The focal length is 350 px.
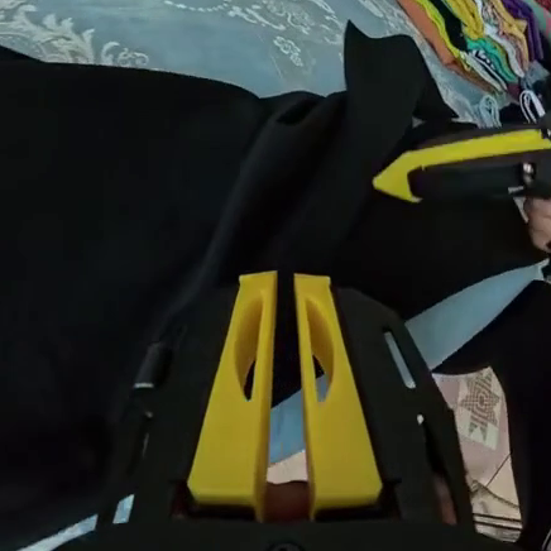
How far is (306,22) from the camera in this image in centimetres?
65.0

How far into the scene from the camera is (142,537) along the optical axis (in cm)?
4.7

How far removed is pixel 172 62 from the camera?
45.3 centimetres

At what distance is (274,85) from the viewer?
53.7 centimetres

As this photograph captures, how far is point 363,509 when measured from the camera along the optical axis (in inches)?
2.33

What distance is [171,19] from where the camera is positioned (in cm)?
47.6

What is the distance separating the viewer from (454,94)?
911 millimetres

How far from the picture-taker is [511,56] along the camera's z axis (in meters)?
0.913

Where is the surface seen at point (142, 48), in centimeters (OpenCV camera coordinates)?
(-19.4, -33.0, 43.6)

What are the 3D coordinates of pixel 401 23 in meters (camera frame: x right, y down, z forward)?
(0.383, -0.790, 0.904)

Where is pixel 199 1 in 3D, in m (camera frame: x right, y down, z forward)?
(-0.139, -0.490, 0.520)

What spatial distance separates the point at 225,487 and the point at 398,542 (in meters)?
0.034

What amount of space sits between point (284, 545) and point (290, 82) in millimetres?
632

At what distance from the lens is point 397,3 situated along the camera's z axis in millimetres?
958

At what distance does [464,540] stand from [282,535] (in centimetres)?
3.2
